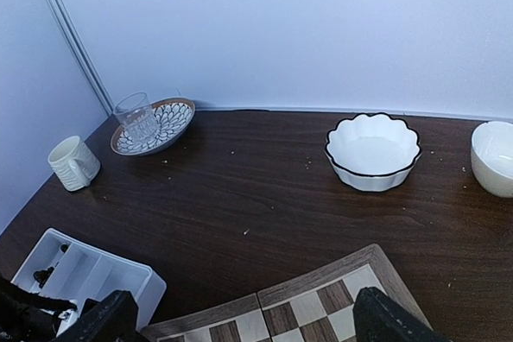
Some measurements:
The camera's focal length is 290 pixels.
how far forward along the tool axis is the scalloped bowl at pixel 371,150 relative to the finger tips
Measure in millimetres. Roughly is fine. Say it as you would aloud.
three hundred twenty-six millimetres
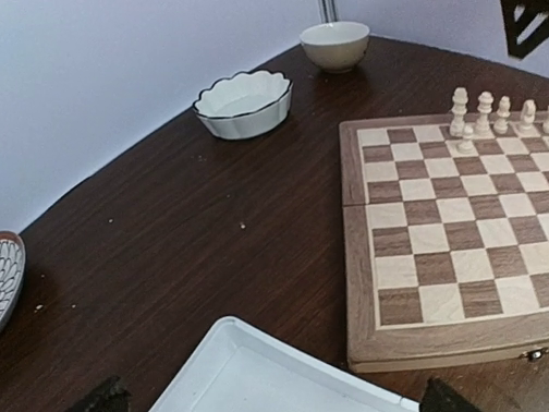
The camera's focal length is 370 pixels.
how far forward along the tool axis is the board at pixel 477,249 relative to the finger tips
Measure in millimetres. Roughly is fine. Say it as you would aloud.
one hundred sixty-three millimetres
